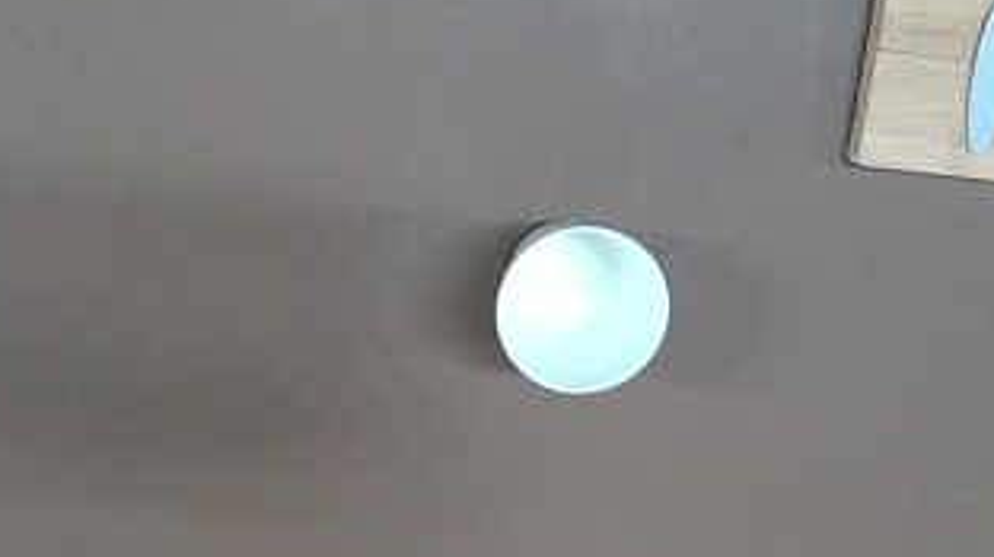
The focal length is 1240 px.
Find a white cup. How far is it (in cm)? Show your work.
Position in the image: (584, 307)
Opposite edges: (498, 308), (667, 308)
Span in the image = 667 − 498 = 169 px
Real span ≈ 7.8 cm
Depth = focal length × real span ÷ span in the image = 1240 × 7.8 ÷ 169 = 57.2 cm
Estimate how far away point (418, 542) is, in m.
0.67
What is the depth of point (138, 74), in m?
0.61
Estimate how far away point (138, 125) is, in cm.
61.5
